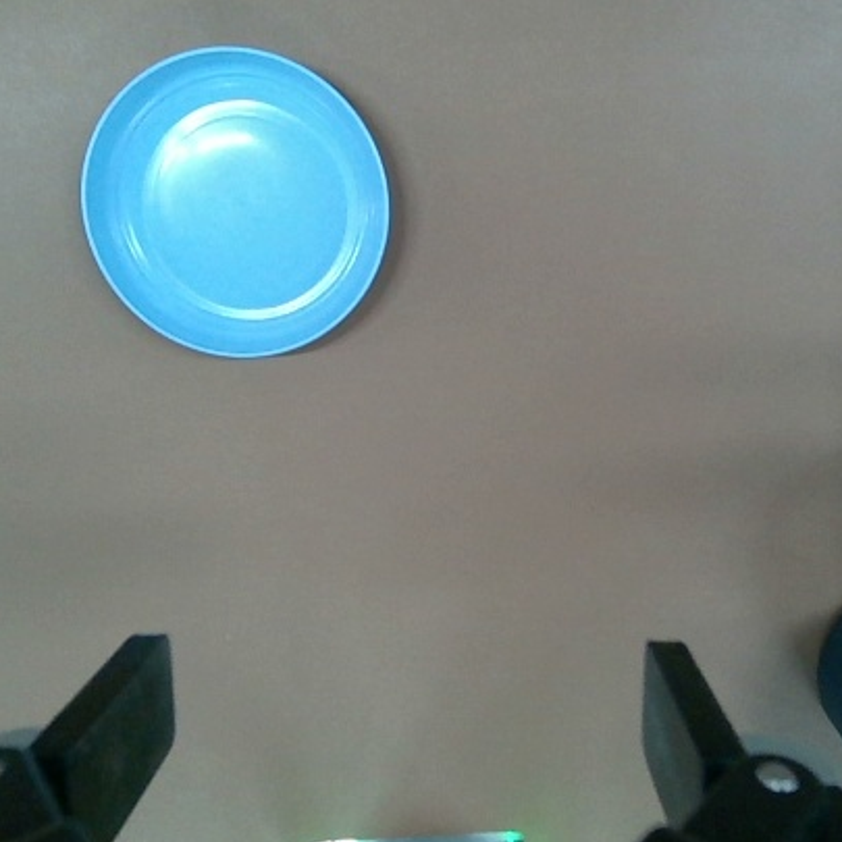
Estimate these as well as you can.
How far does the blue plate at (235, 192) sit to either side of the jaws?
14.2 cm left.

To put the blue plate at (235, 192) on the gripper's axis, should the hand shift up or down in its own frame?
Up.

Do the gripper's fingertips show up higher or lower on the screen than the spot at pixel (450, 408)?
Lower.

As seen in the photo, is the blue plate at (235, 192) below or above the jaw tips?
Above.

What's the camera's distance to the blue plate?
Approx. 54.0 cm.

